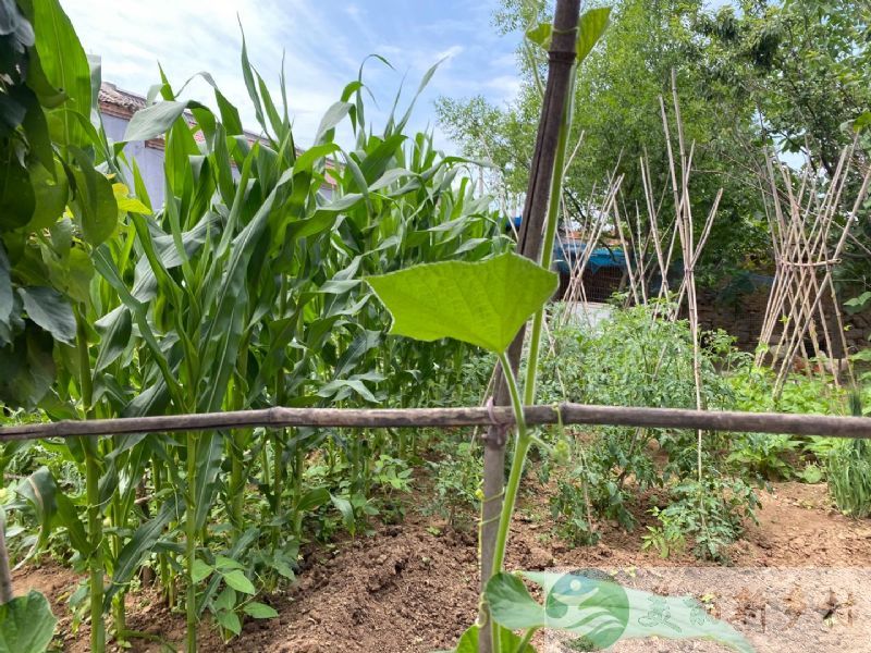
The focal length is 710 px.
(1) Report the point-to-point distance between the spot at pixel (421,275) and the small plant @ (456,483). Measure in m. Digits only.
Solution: 1.61
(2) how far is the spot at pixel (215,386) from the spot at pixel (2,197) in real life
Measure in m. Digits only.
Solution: 0.79
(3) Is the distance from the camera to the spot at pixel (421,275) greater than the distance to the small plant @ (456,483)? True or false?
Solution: false
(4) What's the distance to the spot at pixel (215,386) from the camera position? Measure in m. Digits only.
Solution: 2.26
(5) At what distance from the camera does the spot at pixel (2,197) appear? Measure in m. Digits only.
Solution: 1.86
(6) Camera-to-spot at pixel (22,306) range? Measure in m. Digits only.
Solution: 1.89
